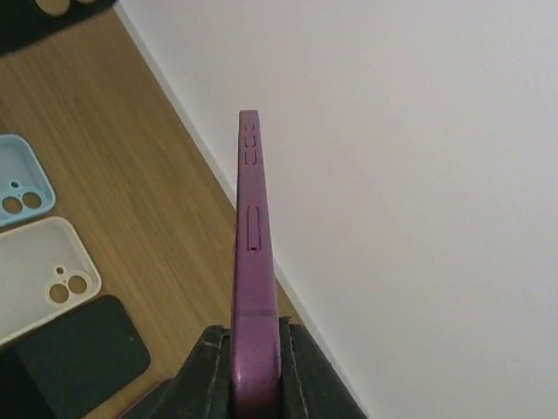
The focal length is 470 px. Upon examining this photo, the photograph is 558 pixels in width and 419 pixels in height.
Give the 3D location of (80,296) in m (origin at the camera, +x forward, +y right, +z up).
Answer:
(0.379, -0.162, -0.071)

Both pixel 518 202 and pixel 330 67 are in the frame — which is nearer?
pixel 518 202

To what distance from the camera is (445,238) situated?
0.485 metres

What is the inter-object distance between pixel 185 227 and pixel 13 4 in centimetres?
31.8

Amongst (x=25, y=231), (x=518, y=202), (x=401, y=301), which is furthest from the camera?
(x=401, y=301)

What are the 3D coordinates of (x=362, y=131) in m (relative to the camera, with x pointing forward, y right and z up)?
(0.491, 0.086, 0.082)

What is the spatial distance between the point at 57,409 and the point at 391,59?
1.341 ft

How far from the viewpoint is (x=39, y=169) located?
0.396 metres

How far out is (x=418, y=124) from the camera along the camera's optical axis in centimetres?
46.2

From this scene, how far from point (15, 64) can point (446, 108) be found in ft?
1.351

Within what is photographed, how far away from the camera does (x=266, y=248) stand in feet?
0.338

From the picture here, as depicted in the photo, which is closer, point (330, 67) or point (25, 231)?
point (25, 231)

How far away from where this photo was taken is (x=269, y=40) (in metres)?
0.512

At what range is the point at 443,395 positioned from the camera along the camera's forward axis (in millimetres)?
541

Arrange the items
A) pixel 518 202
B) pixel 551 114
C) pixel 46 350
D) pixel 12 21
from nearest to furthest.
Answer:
pixel 12 21 < pixel 46 350 < pixel 551 114 < pixel 518 202

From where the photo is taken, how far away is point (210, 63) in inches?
22.01

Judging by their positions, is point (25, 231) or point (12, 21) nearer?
point (12, 21)

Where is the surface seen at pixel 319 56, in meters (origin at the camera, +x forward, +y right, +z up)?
(0.489, 0.042, 0.160)

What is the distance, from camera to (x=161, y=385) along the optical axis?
39.3cm

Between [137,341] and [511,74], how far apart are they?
1.283 ft

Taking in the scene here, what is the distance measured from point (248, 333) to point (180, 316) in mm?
383

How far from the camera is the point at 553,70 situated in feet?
1.293

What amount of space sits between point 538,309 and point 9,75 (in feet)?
1.791
